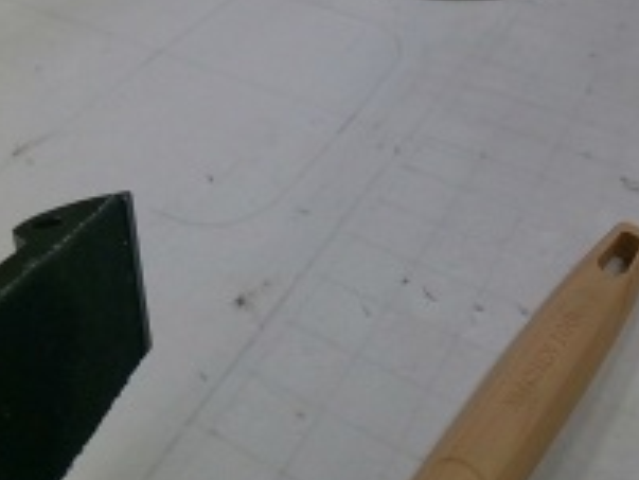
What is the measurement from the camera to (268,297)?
22.5 cm

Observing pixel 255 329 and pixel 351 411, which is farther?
pixel 255 329

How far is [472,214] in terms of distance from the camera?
0.791 ft

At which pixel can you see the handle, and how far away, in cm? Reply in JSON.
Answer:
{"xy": [538, 383], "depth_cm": 17.7}

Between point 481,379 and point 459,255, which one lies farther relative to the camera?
point 459,255

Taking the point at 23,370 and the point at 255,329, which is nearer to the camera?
the point at 23,370

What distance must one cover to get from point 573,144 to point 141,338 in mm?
212

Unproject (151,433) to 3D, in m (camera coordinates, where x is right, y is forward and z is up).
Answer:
(-0.045, 0.198, -0.052)

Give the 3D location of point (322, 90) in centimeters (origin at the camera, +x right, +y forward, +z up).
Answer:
(0.2, 29.2, 6.4)

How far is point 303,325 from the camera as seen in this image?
217mm

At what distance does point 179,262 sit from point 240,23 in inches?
5.70

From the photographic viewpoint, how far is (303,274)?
0.229 metres

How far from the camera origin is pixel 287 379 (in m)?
0.206

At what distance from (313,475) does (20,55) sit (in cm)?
23.7

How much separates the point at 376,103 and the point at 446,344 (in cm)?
11.8

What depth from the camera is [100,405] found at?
86 mm

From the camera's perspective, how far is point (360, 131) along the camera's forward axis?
10.77 inches

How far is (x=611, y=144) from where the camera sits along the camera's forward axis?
260 millimetres
